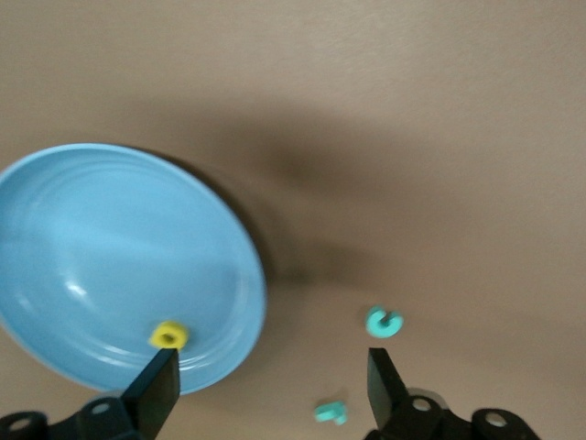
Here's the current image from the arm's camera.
How far is it from the spot at x=14, y=80 over to the spot at x=255, y=38? (Unit: m)
Answer:
Around 0.154 meters.
In the actual world, the spot at x=167, y=386 is how far from the spot at x=109, y=181? (Unit: m)
Answer:
Around 0.151 meters.
Based on this photo, what's the distance between the spot at x=139, y=425 and the spot at x=504, y=98? (Unit: m)
Answer:
Around 0.242 meters.
I want to know how far the spot at x=167, y=386 is from the camera. (Unit: m)
Answer:
Around 0.139 meters.
